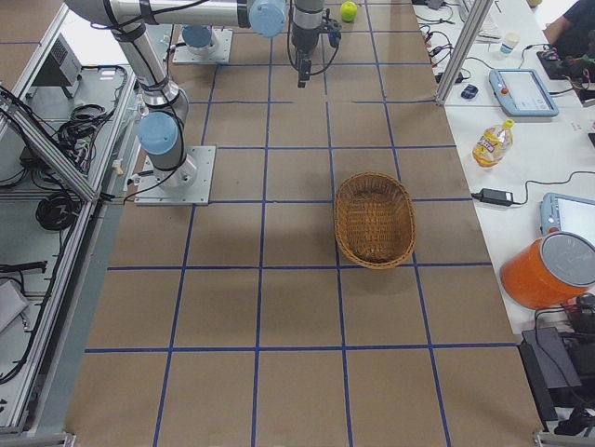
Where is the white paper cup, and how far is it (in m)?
(512, 40), 1.641 m
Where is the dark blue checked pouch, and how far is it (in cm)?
(470, 90), 152.3 cm
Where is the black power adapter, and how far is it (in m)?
(495, 196), 1.253 m
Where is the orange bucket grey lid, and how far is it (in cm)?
(553, 269), 91.7 cm
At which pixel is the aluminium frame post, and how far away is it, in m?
(476, 21), 1.106 m
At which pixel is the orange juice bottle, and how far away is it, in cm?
(495, 143), 126.1 cm
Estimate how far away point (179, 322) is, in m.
0.98
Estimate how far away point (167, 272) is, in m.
1.06
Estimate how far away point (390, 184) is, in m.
1.15
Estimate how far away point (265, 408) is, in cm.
87.5
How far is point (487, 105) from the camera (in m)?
1.51
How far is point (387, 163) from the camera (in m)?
1.26
